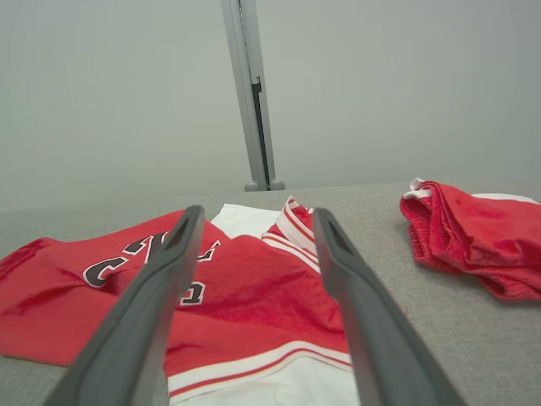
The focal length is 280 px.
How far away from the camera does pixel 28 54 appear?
24.63 inches

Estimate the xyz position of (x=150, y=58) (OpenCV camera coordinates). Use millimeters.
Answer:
(-272, -329, 604)

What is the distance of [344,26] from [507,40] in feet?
1.04

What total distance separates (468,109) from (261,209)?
0.53 meters

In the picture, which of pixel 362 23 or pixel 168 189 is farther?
pixel 168 189

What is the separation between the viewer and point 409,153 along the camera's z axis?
0.66 metres

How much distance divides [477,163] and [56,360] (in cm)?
82.2

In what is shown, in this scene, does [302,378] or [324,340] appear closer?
[302,378]

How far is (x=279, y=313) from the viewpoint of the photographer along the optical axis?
0.22m

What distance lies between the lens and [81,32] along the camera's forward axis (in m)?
0.59

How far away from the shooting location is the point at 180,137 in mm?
692

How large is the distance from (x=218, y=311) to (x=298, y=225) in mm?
105

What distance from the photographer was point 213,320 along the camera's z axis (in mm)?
210

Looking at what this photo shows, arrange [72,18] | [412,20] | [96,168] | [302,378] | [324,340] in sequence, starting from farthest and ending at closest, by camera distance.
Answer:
[96,168]
[72,18]
[412,20]
[324,340]
[302,378]

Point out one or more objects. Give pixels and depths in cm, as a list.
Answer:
- garment (251, 293): 21.9 cm

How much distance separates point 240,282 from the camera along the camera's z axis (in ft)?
0.71

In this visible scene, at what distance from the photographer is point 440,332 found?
203 millimetres

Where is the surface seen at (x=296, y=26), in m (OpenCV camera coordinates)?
(0.053, -0.360, 0.552)
